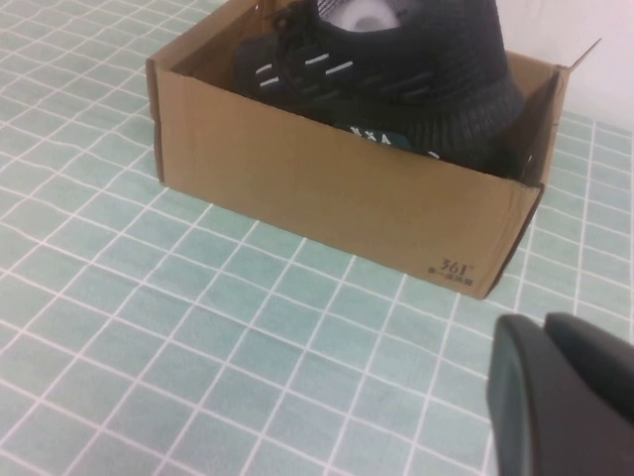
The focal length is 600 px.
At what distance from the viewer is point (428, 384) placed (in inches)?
17.38

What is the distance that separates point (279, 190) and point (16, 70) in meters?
0.41

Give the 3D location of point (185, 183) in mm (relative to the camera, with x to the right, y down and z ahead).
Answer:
(-119, -61, 555)

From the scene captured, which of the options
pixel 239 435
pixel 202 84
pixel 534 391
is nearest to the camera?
pixel 534 391

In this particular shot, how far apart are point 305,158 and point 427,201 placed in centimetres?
10.2

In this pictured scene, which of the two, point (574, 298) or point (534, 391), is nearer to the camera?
point (534, 391)

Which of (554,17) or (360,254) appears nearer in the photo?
(360,254)

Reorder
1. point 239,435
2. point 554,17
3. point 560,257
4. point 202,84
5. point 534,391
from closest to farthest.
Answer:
point 534,391
point 239,435
point 202,84
point 560,257
point 554,17

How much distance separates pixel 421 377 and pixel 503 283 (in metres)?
0.13

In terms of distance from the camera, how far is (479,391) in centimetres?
44.2

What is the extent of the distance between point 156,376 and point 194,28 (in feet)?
1.01

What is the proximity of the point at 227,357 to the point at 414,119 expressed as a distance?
21.5cm

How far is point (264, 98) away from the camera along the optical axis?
18.79 inches

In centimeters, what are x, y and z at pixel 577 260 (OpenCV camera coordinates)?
(24.2, 0.9, 55.7)

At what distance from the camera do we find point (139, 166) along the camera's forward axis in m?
0.60

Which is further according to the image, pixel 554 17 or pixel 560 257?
pixel 554 17

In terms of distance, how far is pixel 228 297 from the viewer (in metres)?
0.48

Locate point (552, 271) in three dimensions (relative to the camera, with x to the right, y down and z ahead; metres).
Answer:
(0.213, 0.019, 0.543)

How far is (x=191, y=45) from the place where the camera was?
52.6 centimetres

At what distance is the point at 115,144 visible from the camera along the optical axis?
2.036 feet

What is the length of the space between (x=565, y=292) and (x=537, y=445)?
48.8 cm

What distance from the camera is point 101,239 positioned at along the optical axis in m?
0.52

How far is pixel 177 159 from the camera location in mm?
537
